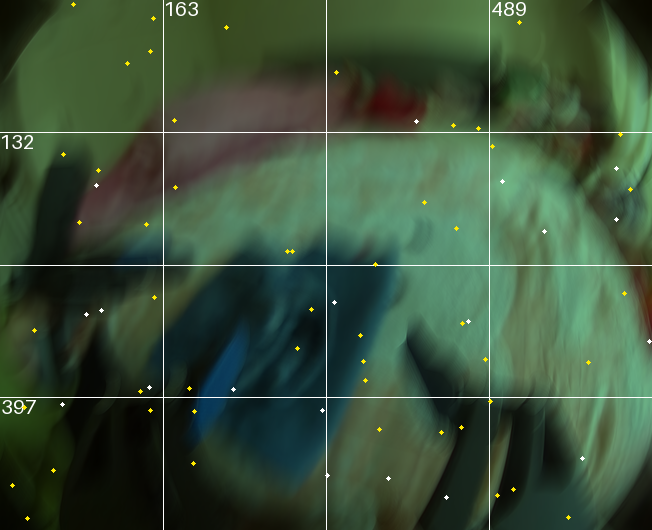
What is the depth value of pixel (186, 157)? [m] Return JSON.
{"answer_m": 0.518}
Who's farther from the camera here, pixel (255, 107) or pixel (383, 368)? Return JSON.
{"answer": "pixel (255, 107)"}
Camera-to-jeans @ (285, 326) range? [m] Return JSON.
{"answer_m": 0.198}
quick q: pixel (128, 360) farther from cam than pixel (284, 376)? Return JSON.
{"answer": true}
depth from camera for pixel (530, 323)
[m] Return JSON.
{"answer_m": 0.190}
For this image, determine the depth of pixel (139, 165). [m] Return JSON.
{"answer_m": 0.496}
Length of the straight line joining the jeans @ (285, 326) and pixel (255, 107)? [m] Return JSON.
{"answer_m": 0.659}
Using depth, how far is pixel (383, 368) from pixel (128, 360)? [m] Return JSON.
{"answer_m": 0.325}
